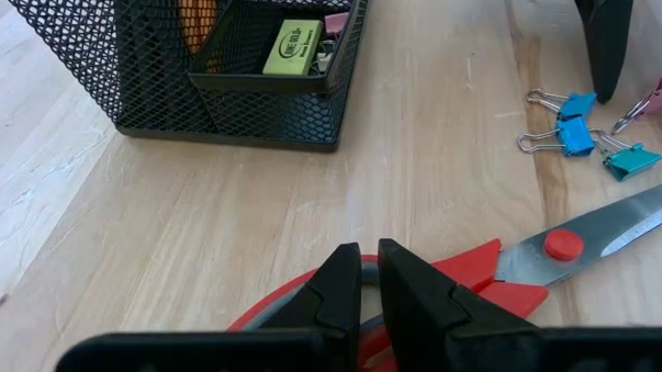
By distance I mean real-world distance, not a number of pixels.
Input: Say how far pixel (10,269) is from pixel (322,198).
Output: Looks like 12.6 cm.
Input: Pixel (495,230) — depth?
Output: Around 12.6 cm.
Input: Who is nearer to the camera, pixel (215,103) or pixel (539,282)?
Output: The closer one is pixel (539,282).
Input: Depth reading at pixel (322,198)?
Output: Its depth is about 14.2 cm.
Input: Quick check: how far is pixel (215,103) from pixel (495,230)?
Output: Around 12.2 cm, point to point.
